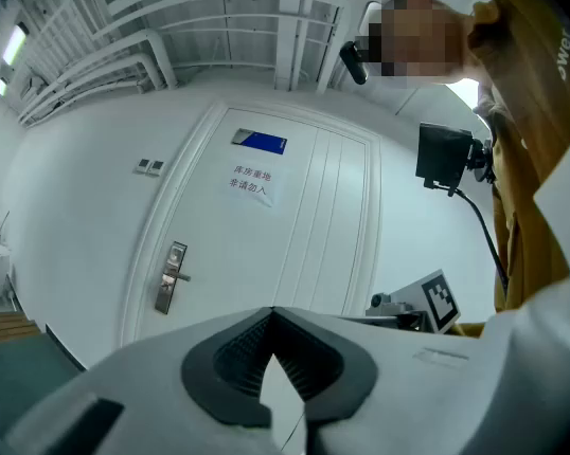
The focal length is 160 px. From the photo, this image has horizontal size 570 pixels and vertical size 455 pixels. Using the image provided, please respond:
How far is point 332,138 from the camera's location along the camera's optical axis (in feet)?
2.905

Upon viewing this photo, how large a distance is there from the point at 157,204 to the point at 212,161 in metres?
0.357

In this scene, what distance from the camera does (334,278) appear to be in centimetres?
70.6

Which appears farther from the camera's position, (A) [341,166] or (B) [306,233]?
(A) [341,166]

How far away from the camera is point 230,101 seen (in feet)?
2.816

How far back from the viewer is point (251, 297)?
63.4cm

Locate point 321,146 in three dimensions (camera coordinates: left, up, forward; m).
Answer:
(-0.213, 0.459, 0.857)

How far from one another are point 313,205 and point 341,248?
242 millimetres

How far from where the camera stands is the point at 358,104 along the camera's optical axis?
102.1 centimetres

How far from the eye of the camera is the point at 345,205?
79.4cm

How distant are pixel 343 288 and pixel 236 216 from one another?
595 millimetres

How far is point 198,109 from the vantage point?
2.666ft

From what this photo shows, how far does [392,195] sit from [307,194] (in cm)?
52.8

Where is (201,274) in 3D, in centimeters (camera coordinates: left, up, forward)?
(36.0, -20.7, 62.2)

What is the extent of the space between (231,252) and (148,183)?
1.982ft

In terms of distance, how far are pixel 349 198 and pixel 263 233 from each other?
47.5 cm

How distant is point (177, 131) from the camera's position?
755 mm

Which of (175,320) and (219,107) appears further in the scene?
(219,107)

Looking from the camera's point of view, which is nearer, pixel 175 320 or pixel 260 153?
pixel 175 320

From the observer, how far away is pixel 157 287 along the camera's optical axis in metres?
0.573

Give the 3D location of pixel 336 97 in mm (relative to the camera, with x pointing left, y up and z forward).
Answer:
(-403, 961, 997)
